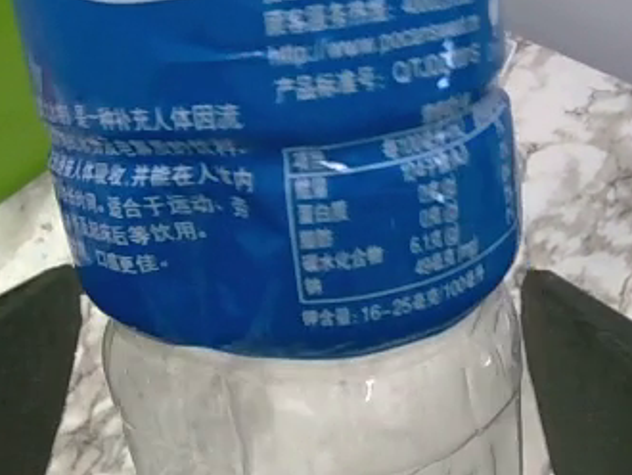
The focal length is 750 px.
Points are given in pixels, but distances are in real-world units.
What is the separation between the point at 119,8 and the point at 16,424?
0.071 metres

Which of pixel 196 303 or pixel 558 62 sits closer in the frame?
pixel 196 303

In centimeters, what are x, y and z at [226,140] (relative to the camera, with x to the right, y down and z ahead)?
(-1.0, -1.1, 8.9)

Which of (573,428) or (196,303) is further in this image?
(573,428)

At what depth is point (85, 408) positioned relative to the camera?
1.284ft

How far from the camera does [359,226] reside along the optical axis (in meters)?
0.092

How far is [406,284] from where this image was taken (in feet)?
0.312

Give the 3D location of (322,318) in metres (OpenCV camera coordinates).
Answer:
(0.001, 0.010, 0.094)

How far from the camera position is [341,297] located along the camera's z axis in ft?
0.308

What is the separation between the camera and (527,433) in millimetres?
409

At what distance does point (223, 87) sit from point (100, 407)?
1.113 ft

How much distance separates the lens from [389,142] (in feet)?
0.297

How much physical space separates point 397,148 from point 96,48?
0.038 metres

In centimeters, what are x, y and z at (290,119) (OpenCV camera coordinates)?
(-0.3, -1.4, 8.7)

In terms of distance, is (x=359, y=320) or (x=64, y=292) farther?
(x=64, y=292)

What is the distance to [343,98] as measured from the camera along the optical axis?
87 millimetres

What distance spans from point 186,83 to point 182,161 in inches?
0.39

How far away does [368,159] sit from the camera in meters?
0.090

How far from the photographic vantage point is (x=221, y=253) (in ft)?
0.311

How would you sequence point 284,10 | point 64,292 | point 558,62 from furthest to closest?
point 558,62 > point 64,292 > point 284,10

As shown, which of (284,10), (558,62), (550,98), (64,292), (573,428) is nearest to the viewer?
(284,10)

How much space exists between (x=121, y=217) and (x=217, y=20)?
1.13 inches
